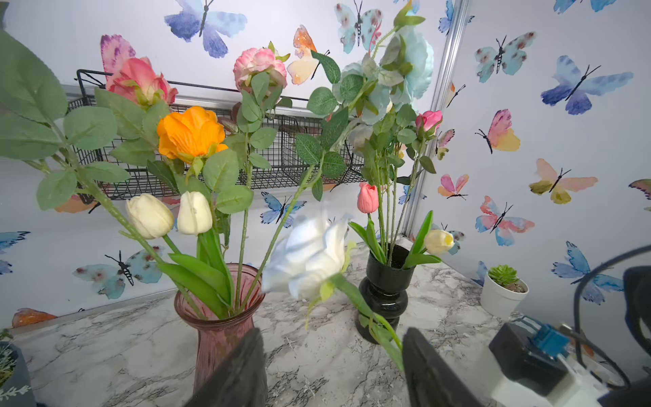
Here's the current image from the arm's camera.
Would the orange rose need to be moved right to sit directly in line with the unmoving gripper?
yes
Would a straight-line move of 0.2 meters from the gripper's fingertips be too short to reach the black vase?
yes
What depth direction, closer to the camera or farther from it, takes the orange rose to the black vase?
farther
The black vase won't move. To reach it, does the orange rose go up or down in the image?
down
